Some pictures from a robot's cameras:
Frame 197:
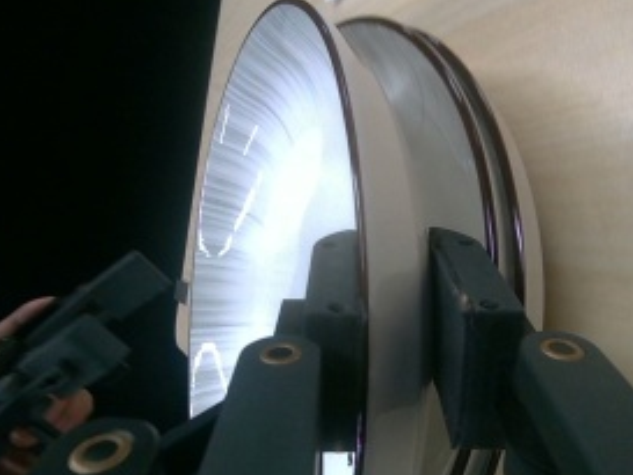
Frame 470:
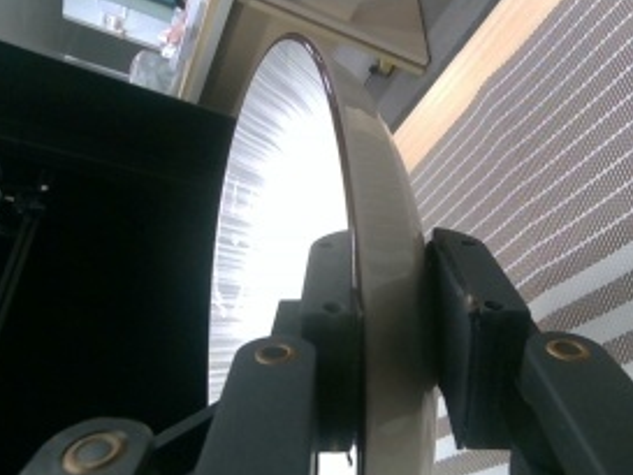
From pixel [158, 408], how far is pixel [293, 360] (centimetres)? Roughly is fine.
Approximately 146 cm
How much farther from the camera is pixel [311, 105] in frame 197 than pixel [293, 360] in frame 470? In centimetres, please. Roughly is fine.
12 cm
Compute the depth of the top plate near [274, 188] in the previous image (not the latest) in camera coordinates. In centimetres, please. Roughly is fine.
Approximately 22 cm
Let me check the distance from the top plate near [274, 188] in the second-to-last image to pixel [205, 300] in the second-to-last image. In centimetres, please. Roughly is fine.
Approximately 7 cm
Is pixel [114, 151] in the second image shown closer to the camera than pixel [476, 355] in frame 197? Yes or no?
No
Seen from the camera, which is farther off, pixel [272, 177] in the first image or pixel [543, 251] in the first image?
Pixel [272, 177] in the first image
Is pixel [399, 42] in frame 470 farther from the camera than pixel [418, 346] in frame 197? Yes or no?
Yes
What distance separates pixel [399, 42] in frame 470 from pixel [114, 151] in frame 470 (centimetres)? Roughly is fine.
Approximately 98 cm
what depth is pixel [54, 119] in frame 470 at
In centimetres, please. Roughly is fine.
Approximately 138 cm
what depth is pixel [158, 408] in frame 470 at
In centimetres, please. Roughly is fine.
Approximately 139 cm
